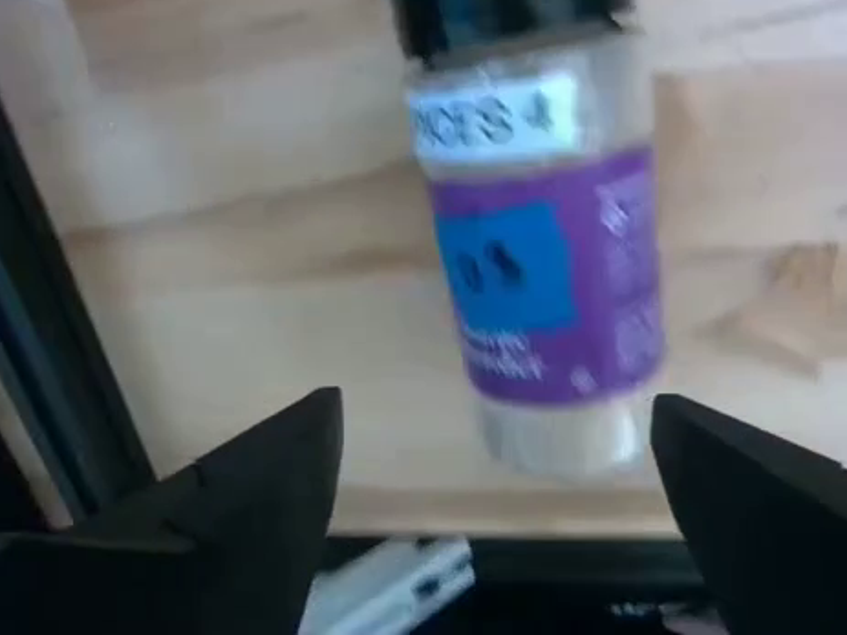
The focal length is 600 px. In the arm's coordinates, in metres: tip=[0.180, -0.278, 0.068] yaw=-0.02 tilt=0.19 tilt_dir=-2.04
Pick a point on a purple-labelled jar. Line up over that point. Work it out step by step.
Purple-labelled jar: pixel (540, 279)
Going straight down, the gripper lands at: (500, 373)
Offset right in the picture ≈ 0.007 m
Offset up in the picture ≈ 0.022 m
Picture right, in the arm's axes = (cos(yaw), sin(yaw)) = (cos(-0.02), sin(-0.02)) = (1.000, -0.020)
Picture up, in the arm's axes = (-sin(yaw), cos(yaw)) = (0.020, 1.000)
Move = offset right × picture right + offset up × picture up = 0.007 × (1.000, -0.020) + 0.022 × (0.020, 1.000) = (0.007, 0.022) m
Goal = tip + move = (0.180, -0.278) + (0.007, 0.022) = (0.187, -0.256) m
Length of the move = √(0.007² + 0.022²) = 0.023 m
Lined up before the move (within 0.02 m)? 0.023 ≥ 0.02, so no
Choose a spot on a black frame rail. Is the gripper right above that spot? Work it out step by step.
Black frame rail: pixel (33, 343)
Going straight down, the gripper lands at: (500, 373)
Offset right in the picture ≈ -0.134 m
Offset up in the picture ≈ -0.022 m (measured parallel to the ground, though from here the point appears above the landing spot)
Picture right, in the arm's axes = (cos(yaw), sin(yaw)) = (cos(-0.02), sin(-0.02)) = (1.000, -0.020)
Picture up, in the arm's axes = (-sin(yaw), cos(yaw)) = (0.020, 1.000)
Move = offset right × picture right + offset up × picture up = -0.134 × (1.000, -0.020) + (-0.022) × (0.020, 1.000) = (-0.134, -0.019) m
Goal = tip + move = (0.180, -0.278) + (-0.134, -0.019) = (0.046, -0.297) m
Length of the move = √((-0.134)² + (-0.019)²) = 0.135 m
Lined up (within 0.02 m)? 0.135 ≥ 0.02, so no
